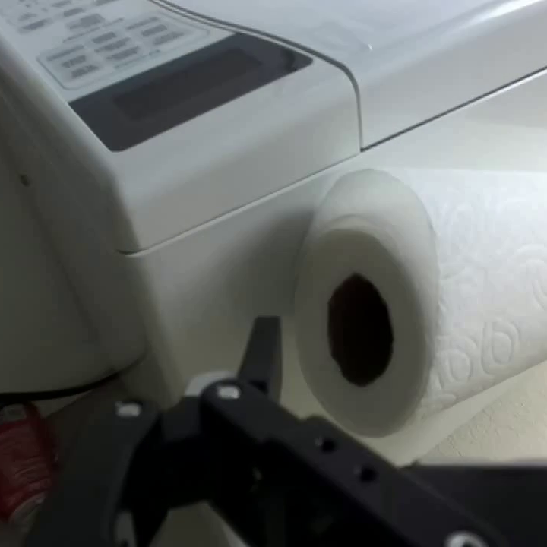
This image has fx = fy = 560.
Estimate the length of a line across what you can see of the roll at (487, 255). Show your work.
Real size ≈ 8.8 cm
Edge pixels: (447, 170), (538, 361)
Size in pixels = √((538 − 447)² + (361 − 170)²) = 212 px
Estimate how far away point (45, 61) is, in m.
0.240
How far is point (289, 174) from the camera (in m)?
0.213
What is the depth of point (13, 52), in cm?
25.1
